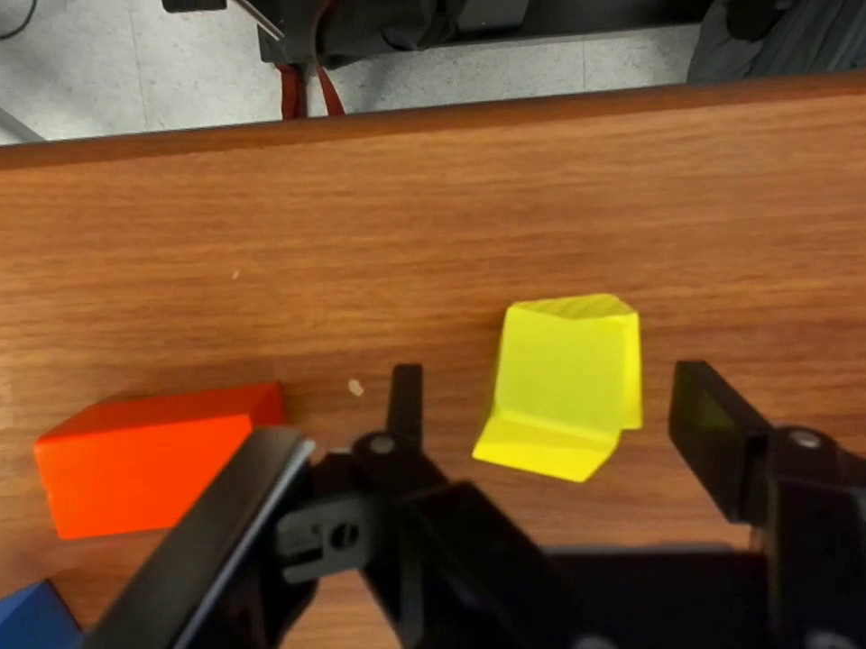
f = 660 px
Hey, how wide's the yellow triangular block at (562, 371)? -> 3.7 cm.
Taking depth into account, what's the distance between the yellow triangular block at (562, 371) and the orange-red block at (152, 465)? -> 11.1 cm.
